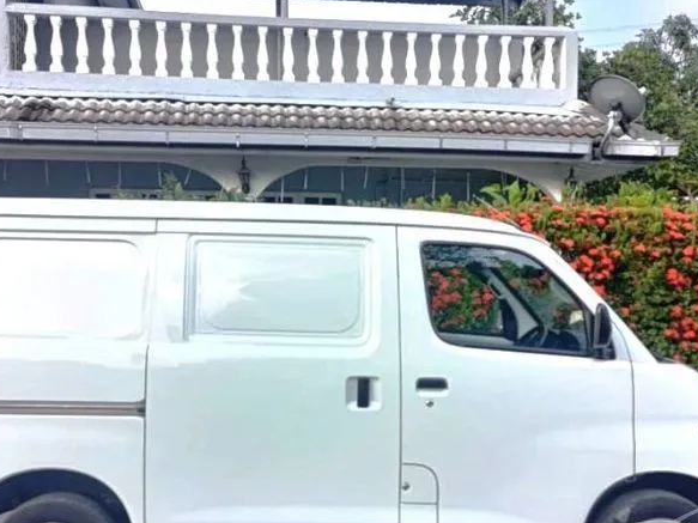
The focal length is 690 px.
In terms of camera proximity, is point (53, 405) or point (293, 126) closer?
point (53, 405)

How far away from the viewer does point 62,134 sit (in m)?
7.03

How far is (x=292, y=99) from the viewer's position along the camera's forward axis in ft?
27.8

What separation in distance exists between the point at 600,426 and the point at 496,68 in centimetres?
670

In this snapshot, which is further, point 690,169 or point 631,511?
point 690,169

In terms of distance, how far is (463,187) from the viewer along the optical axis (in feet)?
31.7

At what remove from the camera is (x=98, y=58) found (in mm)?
8448

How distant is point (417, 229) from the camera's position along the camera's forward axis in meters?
3.41

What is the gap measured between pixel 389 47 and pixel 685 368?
623cm

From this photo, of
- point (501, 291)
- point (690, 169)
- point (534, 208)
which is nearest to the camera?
point (501, 291)

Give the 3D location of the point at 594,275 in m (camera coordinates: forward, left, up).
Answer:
(5.55, -1.94, -0.12)

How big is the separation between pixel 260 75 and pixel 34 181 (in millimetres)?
3243

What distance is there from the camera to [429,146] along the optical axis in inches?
295

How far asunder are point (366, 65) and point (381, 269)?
598cm

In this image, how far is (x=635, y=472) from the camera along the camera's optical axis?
3285mm

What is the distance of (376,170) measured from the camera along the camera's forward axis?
366 inches

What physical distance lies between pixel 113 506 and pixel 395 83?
6751mm

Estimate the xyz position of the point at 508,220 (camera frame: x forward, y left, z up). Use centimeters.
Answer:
(550, -125, 32)

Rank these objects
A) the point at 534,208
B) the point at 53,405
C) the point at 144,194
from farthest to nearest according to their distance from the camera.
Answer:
the point at 144,194, the point at 534,208, the point at 53,405

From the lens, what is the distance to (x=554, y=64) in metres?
8.94

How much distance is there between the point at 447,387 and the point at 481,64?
21.5ft

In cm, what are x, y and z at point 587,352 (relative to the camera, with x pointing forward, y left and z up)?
(337, -115, -44)

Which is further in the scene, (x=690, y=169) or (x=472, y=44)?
(x=690, y=169)
